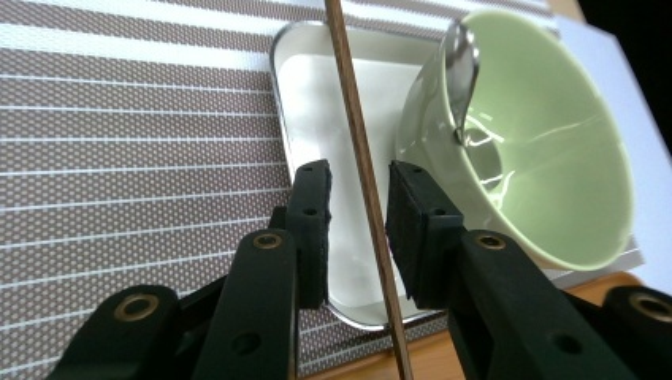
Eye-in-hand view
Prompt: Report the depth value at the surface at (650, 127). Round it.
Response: 37 centimetres.

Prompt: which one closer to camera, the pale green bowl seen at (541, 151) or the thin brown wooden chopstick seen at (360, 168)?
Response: The thin brown wooden chopstick.

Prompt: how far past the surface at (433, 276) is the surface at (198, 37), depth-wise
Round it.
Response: 9 centimetres.

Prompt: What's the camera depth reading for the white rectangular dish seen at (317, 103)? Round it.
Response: 18 centimetres.

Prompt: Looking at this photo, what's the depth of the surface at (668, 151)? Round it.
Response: 40 centimetres.

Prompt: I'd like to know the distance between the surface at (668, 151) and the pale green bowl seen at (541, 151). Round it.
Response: 33 centimetres.

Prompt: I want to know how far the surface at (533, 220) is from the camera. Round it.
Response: 19 centimetres.

